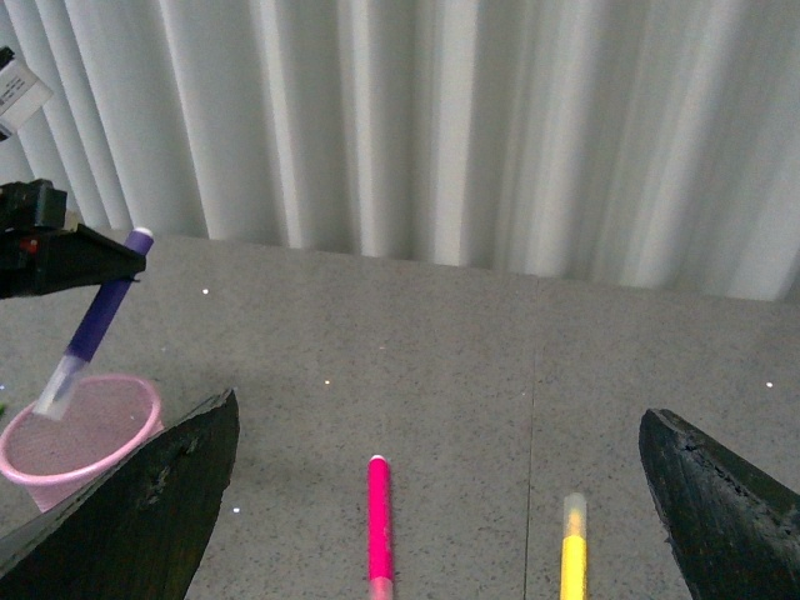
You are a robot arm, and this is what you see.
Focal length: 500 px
In a mirrored, selfie-style preview of this shot, which way from the yellow marker at (573, 550) is the pink pen at (379, 511): right or left? -> right
If I poke the right side of the yellow marker at (573, 550), as seen in the image, does it move closer to the pink pen at (379, 511)? -> yes
